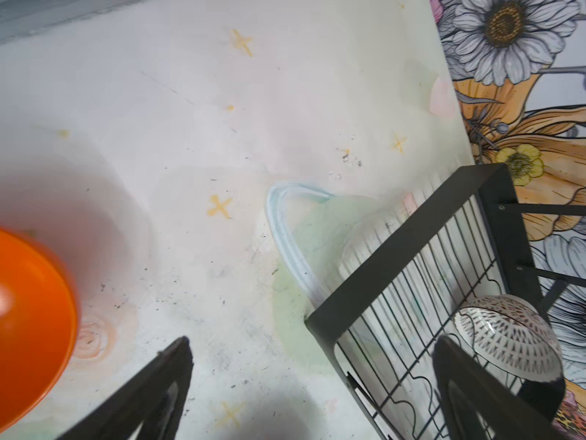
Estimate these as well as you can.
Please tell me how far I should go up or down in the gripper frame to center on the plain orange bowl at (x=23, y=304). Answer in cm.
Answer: For the arm to point straight at the plain orange bowl at (x=23, y=304), its up/down shift in the end effector's frame is 3.8 cm down.
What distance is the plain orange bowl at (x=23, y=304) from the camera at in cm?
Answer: In this image, the depth of the plain orange bowl at (x=23, y=304) is roughly 16.4 cm.
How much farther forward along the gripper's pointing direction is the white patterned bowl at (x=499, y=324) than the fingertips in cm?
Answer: The forward distance from the fingertips along the gripper's axis to the white patterned bowl at (x=499, y=324) is 17.1 cm.
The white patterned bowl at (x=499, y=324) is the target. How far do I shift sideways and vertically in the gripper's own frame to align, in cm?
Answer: In the tool frame, pointing the fingers straight at the white patterned bowl at (x=499, y=324) calls for a shift of 25.5 cm right and 19.0 cm down.
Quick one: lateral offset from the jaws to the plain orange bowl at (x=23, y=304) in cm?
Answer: The lateral offset of the plain orange bowl at (x=23, y=304) from the gripper fingertips is 19.1 cm left.
